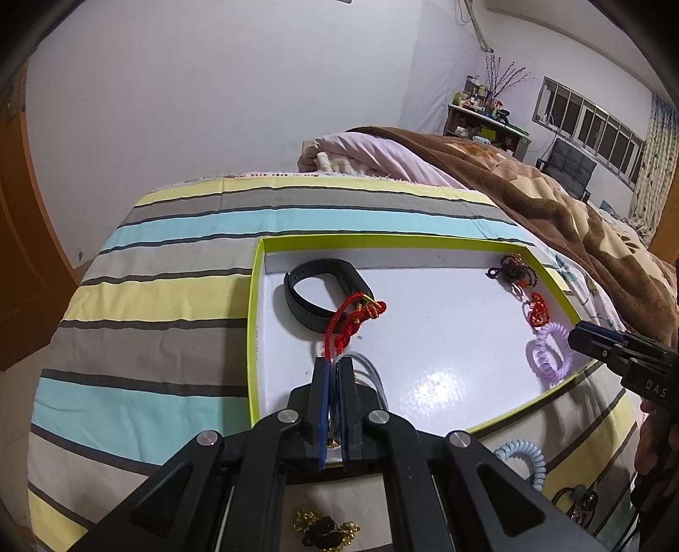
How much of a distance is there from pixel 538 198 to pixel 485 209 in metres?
0.370

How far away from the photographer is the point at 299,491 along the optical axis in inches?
4.09

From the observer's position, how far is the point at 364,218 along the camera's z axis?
283 mm

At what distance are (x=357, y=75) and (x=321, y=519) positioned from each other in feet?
5.498

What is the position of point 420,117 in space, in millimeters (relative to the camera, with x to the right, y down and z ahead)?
(656, -1405, 1621)

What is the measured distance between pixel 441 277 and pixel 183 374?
0.222m

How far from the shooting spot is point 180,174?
0.904 meters

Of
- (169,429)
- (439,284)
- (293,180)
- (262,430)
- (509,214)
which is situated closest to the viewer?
(262,430)

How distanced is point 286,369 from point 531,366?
0.193 meters

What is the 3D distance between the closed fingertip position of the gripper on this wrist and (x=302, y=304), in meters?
0.051

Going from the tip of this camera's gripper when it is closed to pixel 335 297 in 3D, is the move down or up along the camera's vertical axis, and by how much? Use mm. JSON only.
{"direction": "up", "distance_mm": 34}

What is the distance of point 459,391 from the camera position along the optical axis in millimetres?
150

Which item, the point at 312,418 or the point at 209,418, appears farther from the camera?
the point at 209,418

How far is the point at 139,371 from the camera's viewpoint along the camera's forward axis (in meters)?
0.130

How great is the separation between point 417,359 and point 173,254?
0.748 ft

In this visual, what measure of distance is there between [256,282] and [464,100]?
261.1 centimetres

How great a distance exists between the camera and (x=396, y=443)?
0.213 ft

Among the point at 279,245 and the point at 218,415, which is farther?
the point at 279,245

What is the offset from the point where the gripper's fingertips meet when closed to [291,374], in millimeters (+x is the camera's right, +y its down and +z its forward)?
(-27, 11, 18)

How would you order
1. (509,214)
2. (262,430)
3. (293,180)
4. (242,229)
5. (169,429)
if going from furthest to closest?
(509,214), (293,180), (242,229), (169,429), (262,430)

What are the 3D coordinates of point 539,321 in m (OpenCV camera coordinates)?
(0.197, 0.024, 0.197)

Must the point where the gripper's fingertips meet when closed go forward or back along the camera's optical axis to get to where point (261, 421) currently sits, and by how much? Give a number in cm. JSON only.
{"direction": "back", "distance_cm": 5.6}

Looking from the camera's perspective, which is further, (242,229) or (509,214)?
(509,214)

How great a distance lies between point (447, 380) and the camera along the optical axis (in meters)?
0.156

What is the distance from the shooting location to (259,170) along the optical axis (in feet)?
3.801

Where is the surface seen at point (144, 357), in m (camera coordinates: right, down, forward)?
(-0.129, 0.041, 0.137)

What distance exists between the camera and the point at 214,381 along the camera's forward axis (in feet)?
0.455
